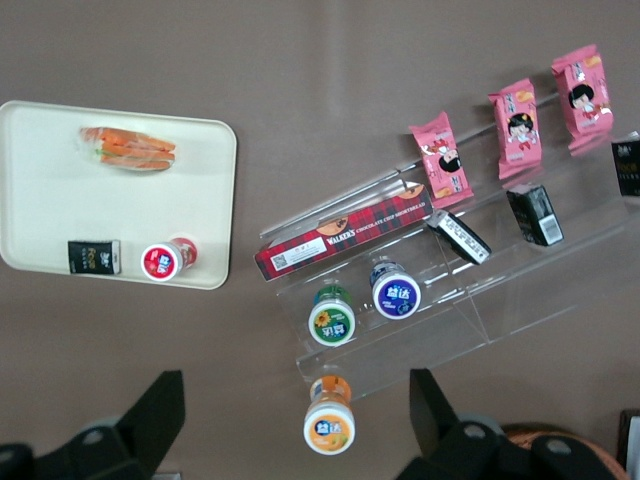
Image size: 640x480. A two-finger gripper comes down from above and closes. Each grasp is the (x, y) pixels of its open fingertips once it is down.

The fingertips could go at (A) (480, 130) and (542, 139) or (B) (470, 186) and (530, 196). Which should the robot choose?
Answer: A

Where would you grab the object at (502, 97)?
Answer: [[480, 137], [539, 120]]

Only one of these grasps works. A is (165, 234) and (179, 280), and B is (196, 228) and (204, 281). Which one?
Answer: A

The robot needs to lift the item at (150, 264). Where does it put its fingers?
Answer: [[158, 236], [180, 280]]

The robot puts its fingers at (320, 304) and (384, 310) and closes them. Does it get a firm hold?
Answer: No

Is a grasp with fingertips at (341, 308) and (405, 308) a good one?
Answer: No

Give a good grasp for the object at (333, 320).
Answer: [[301, 314], [361, 317]]

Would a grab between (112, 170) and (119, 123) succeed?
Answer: Yes

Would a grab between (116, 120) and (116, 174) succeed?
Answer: Yes

